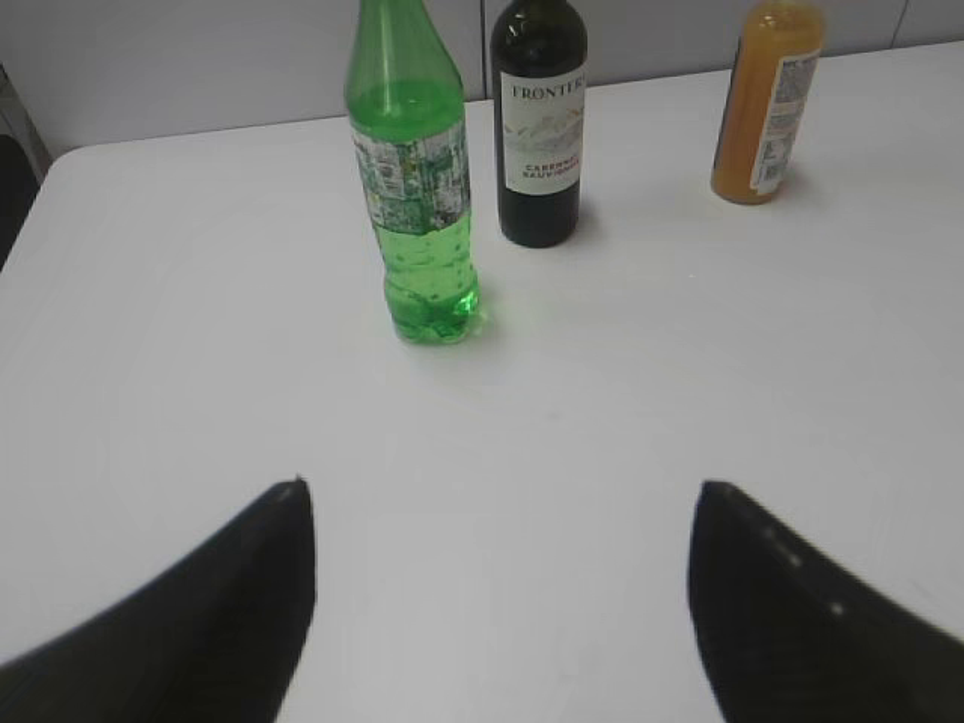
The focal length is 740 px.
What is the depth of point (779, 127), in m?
0.543
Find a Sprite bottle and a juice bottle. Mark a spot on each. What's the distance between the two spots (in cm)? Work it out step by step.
Sprite bottle: at (414, 181), depth ≈ 39.2 cm
Juice bottle: at (765, 106), depth ≈ 53.2 cm
Difference in the image plane ≈ 25.2 cm
Depth difference = 53.2 − 39.2 = 14.0 cm
Total distance = √(difference in the image plane² + depth difference²) = √(25.2² + 14.0²) = 28.8 cm
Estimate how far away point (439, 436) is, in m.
0.444
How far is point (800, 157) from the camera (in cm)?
64.0
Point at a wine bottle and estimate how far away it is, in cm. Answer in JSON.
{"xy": [538, 127], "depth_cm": 47.5}
